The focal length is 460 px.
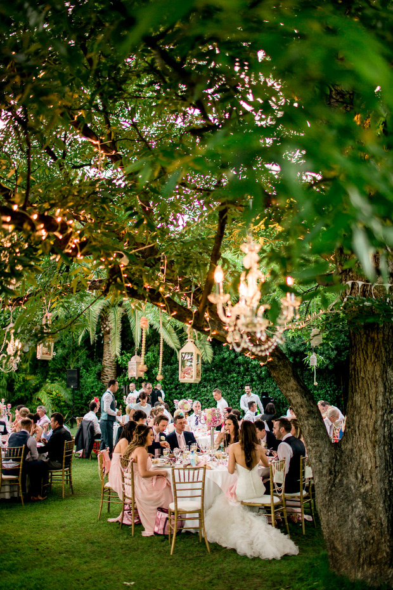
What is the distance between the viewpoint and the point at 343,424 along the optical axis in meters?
10.0

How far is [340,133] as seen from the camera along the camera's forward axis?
3.43ft

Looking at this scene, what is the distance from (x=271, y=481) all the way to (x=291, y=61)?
212 inches

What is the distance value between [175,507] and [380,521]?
2357 mm

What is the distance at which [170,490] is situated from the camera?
20.3 ft

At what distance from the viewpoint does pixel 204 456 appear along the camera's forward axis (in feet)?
22.5

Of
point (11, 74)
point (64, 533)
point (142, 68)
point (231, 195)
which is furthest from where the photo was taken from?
point (64, 533)

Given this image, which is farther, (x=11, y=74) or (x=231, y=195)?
(x=11, y=74)

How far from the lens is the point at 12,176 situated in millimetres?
5039

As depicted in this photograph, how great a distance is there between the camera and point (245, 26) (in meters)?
1.21

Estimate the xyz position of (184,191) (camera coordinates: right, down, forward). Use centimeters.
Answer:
(-12, -97, 430)

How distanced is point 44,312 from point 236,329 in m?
2.12

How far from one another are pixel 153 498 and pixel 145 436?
2.70 ft

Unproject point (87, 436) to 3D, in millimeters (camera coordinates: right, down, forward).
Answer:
(-2676, 3487, 11344)

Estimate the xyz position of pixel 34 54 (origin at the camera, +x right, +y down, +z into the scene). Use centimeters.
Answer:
(-106, -157, 301)

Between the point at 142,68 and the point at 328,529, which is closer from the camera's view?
the point at 142,68

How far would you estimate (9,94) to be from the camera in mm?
3068

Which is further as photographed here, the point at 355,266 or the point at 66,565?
the point at 66,565

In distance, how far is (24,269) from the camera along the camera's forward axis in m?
2.86

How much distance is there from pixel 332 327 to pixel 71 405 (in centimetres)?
1409

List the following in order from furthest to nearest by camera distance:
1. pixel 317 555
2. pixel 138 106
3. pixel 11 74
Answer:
pixel 317 555, pixel 138 106, pixel 11 74

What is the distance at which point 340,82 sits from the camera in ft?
3.30

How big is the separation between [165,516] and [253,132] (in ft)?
19.3
